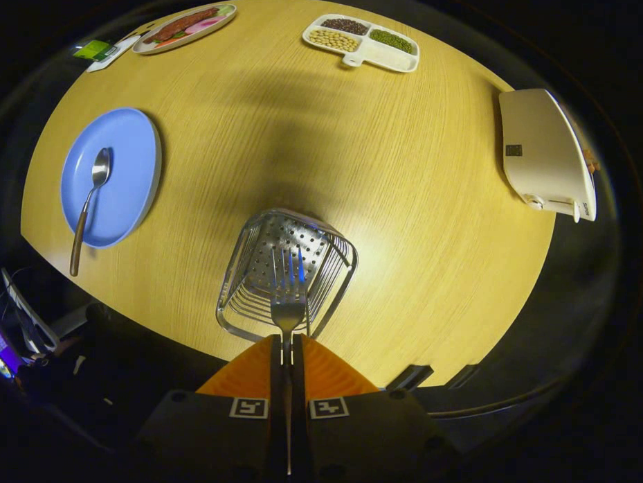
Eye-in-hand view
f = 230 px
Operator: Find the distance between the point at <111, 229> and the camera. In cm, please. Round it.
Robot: ~20 cm
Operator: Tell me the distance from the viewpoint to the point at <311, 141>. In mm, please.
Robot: ~213 mm
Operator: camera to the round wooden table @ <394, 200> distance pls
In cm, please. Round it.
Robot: ~23 cm
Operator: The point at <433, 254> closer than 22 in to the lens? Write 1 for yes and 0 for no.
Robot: 1
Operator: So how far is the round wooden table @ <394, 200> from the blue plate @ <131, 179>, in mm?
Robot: ~312 mm
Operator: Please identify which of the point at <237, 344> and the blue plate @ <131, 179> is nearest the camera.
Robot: The blue plate @ <131, 179>
